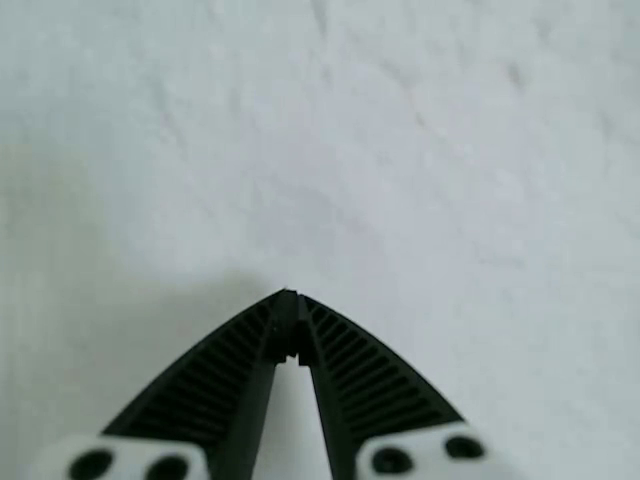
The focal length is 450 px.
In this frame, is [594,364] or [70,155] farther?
[70,155]

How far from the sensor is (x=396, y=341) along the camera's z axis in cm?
13.6

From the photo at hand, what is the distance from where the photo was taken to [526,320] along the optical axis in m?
0.134

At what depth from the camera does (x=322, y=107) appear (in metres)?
0.149

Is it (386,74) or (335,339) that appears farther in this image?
(386,74)

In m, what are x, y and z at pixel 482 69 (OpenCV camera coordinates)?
(0.052, -0.055, 0.146)

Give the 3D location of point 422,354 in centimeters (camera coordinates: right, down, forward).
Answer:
(3.1, 3.4, 13.5)

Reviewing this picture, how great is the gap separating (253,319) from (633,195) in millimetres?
118

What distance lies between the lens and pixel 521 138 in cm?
14.1

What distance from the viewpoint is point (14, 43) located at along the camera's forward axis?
163 millimetres

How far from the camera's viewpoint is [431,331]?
135mm

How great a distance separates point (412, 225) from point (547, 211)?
40 millimetres

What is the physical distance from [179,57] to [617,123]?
0.143 m

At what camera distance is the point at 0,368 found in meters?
0.146

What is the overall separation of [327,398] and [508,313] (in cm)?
7.1

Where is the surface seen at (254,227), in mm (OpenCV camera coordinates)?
(-21, -4, 145)

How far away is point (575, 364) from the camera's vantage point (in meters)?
0.131

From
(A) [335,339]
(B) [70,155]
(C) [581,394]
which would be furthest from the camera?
(B) [70,155]

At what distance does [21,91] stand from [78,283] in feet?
0.239

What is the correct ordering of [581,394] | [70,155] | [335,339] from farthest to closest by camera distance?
[70,155] > [581,394] > [335,339]

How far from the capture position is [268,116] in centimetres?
15.0

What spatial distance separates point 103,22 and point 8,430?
14.1 centimetres

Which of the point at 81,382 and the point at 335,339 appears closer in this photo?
the point at 335,339
